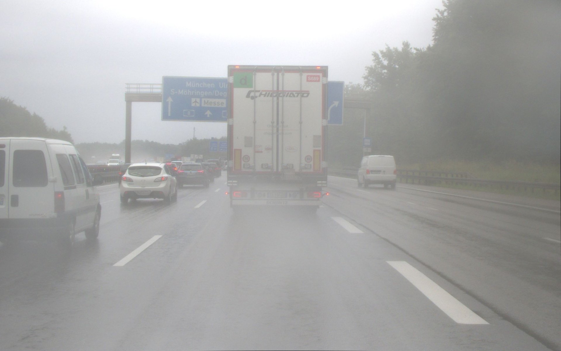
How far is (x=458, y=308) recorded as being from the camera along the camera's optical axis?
10.4 m

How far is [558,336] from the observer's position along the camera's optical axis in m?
8.89

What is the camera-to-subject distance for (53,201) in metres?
15.5

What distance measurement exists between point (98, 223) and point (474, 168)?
216 ft

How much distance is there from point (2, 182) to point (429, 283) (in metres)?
6.99

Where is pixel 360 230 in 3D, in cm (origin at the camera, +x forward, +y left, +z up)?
(2210, -182, -127)

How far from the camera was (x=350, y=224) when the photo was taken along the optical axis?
23.8m

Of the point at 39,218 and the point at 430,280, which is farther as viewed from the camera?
the point at 39,218

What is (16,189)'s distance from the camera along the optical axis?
50.8 feet

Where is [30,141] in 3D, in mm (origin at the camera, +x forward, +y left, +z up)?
(15557, 3854, 470)

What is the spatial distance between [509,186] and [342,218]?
118 ft

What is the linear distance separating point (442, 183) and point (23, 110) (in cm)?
6287

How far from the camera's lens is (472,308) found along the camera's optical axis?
10506mm

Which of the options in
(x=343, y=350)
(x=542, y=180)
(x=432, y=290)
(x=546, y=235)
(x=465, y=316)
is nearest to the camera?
(x=465, y=316)

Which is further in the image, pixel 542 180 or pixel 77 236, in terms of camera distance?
pixel 542 180

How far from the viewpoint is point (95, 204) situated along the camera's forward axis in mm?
17859

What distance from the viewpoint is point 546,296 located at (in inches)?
454

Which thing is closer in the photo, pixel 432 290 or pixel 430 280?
pixel 432 290

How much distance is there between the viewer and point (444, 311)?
1023cm

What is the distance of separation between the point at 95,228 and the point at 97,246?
2.74 metres

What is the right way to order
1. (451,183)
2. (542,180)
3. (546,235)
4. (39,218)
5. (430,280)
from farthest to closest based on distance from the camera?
1. (451,183)
2. (542,180)
3. (546,235)
4. (39,218)
5. (430,280)

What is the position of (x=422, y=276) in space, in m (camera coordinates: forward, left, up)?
(13.33, -1.92, -1.38)

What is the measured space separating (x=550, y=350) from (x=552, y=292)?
3.59 meters
